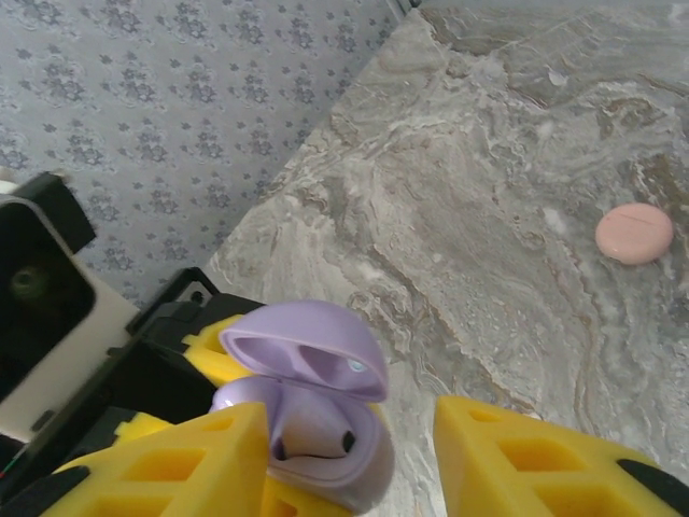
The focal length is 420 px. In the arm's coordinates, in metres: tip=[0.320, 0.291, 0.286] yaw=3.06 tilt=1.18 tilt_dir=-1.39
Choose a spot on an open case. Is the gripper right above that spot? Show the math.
Open case: at (323, 430)
Where the gripper would land: (365, 424)
Gap right in the picture ~ -0.008 m
Gap up in the picture ~ -0.002 m
Picture right, in the arm's axes = (cos(yaw), sin(yaw)) = (cos(3.06), sin(3.06)) = (-0.997, 0.082)
Picture up, in the arm's axes = (-sin(yaw), cos(yaw)) = (-0.082, -0.997)
Move = gap right * picture right + gap up * picture up = -0.008 * (-0.997, 0.082) + (-0.002) * (-0.082, -0.997) = (0.008, 0.001) m
Goal = tip + move = (0.320, 0.291) + (0.008, 0.001) = (0.328, 0.292) m
Distance to move = sqrt(0.008**2 + 0.001**2) = 0.008 m
Lined up (within 0.02 m)? 0.008 < 0.02, so yes
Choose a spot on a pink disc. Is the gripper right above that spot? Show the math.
Pink disc: at (636, 232)
Where the gripper would land: (365, 424)
Gap right in the picture ~ 0.105 m
Gap up in the picture ~ 0.175 m
Picture right, in the arm's axes = (cos(yaw), sin(yaw)) = (cos(3.06), sin(3.06)) = (-0.997, 0.082)
Picture up, in the arm's axes = (-sin(yaw), cos(yaw)) = (-0.082, -0.997)
Move = gap right * picture right + gap up * picture up = 0.105 * (-0.997, 0.082) + 0.175 * (-0.082, -0.997) = (-0.119, -0.166) m
Goal = tip + move = (0.320, 0.291) + (-0.119, -0.166) = (0.201, 0.125) m
Distance to move = sqrt((-0.119)**2 + (-0.166)**2) = 0.204 m
Lined up (within 0.02 m)? 0.204 >= 0.02, so no
